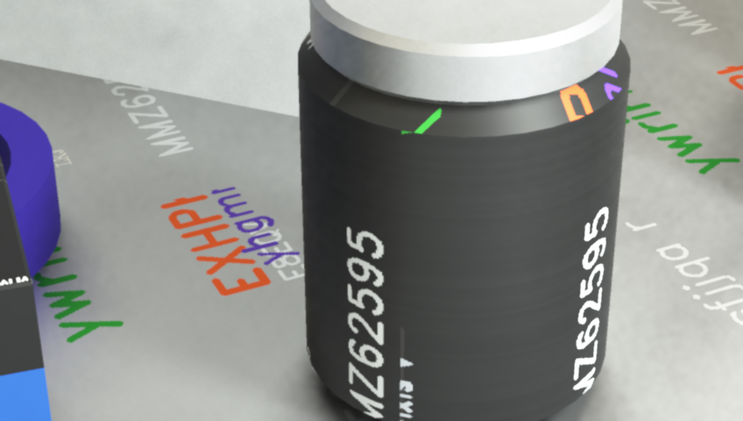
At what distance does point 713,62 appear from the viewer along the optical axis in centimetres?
58.7

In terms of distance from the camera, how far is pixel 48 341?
447 mm

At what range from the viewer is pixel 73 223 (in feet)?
1.634

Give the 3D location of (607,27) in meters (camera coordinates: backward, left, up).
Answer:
(-0.368, -0.053, 0.041)

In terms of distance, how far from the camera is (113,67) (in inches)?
22.62

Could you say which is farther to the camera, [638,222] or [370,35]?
[638,222]

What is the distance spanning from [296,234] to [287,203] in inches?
0.72

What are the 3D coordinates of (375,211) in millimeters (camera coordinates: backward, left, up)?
(-377, -1, 0)

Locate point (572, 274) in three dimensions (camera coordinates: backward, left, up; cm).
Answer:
(-39.0, -4.8, -1.5)

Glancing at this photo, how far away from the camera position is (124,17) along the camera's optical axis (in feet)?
1.842

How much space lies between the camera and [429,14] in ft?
1.200

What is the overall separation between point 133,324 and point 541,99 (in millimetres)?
148

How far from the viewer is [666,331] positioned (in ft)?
1.475

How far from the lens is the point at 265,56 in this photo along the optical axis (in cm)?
54.7

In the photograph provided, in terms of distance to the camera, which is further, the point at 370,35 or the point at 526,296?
the point at 526,296

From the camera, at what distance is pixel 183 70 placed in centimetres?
56.3

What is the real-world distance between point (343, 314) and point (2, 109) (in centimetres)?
16.4

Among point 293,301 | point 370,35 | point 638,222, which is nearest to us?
point 370,35

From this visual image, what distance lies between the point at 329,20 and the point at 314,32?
0.011 metres

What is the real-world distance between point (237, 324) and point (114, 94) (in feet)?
0.480

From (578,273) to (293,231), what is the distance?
12.5 cm

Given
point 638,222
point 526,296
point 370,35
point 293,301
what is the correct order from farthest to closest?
point 638,222
point 293,301
point 526,296
point 370,35

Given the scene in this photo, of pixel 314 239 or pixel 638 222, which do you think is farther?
pixel 638 222
